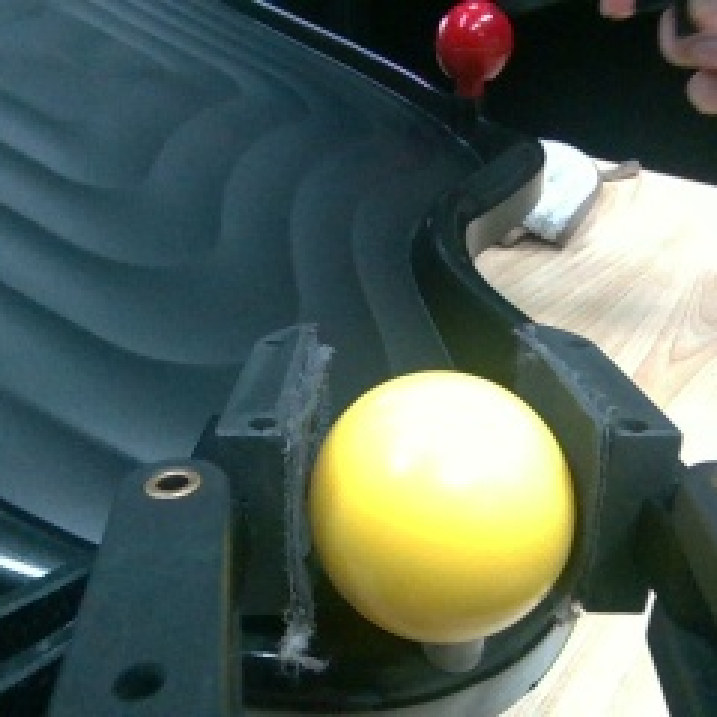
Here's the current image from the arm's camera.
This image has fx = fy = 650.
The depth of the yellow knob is 7.4 centimeters.
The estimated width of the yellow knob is 3.3 centimeters.
